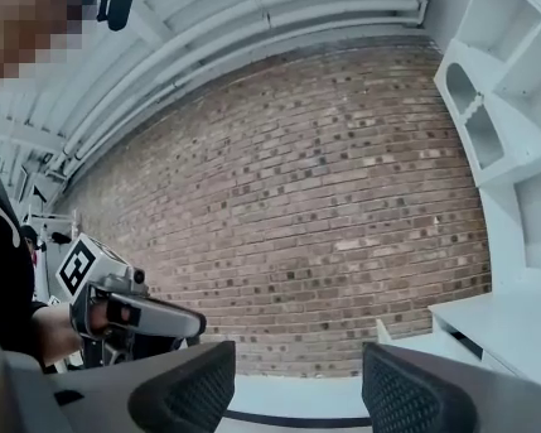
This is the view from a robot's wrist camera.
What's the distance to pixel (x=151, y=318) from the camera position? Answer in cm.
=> Approx. 16.3 centimeters.
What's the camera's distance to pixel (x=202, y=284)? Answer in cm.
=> Approx. 115.5 centimeters.
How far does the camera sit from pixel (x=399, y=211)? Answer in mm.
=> Approx. 841 millimeters.
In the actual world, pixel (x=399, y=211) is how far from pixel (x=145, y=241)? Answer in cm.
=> Approx. 174.4 centimeters.
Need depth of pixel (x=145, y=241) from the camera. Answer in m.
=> Approx. 1.401 meters.
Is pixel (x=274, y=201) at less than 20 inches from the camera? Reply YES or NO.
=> NO.
